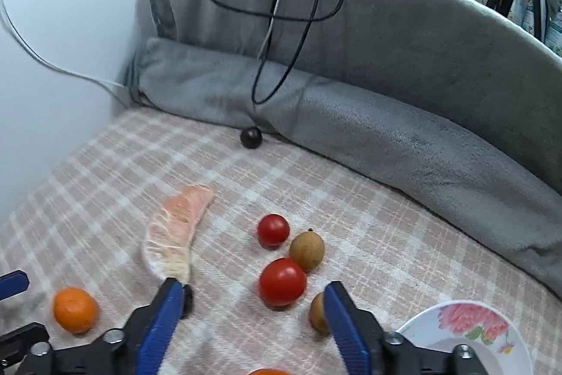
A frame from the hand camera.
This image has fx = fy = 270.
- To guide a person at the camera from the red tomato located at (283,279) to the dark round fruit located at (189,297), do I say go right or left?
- left
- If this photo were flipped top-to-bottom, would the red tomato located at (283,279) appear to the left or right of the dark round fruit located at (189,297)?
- right
